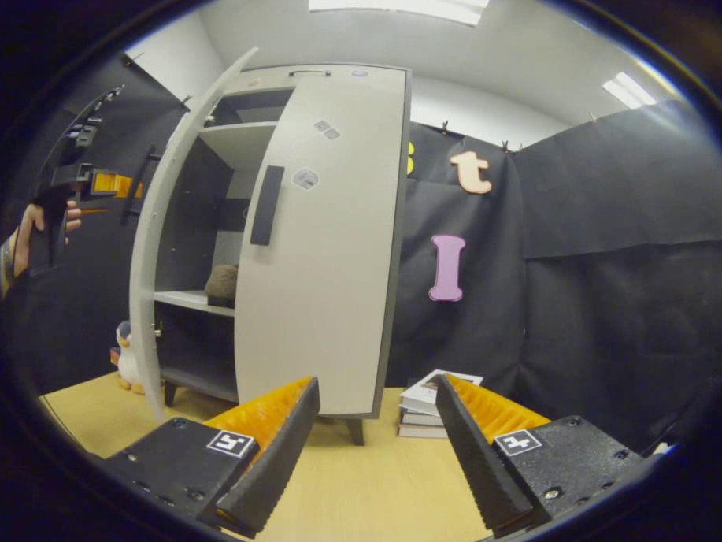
> Distance of the square coded marker at (229, 443) relative to the surface at (421, 269)?
a) 95.9 centimetres
b) 64.3 centimetres
a
> Tell which is farther away: the square coded marker at (229, 443) or the surface at (366, 193).
a) the square coded marker at (229, 443)
b) the surface at (366, 193)
b
> Determine whether the surface at (190, 165) is located at a distance greater than 100 centimetres from the camera.
a) No
b) Yes
a
> Where along the depth axis is the surface at (179, 171), counting from the camera?
a) 42.1 centimetres
b) 28.5 centimetres
a
